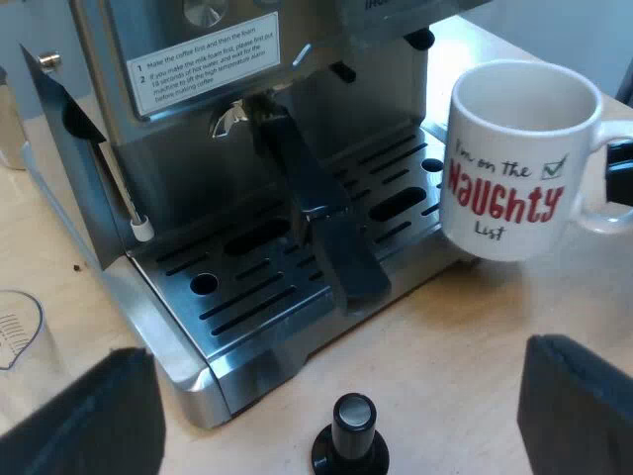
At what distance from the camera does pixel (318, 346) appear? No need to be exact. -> Somewhere near 43 cm.
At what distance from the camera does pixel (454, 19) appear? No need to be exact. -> Somewhere near 79 cm.
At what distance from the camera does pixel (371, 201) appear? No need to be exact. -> Somewhere near 48 cm.
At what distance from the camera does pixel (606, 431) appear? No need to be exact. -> Somewhere near 9 cm.
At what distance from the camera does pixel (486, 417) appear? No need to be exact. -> Somewhere near 42 cm.
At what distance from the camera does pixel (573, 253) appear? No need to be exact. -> Somewhere near 52 cm.
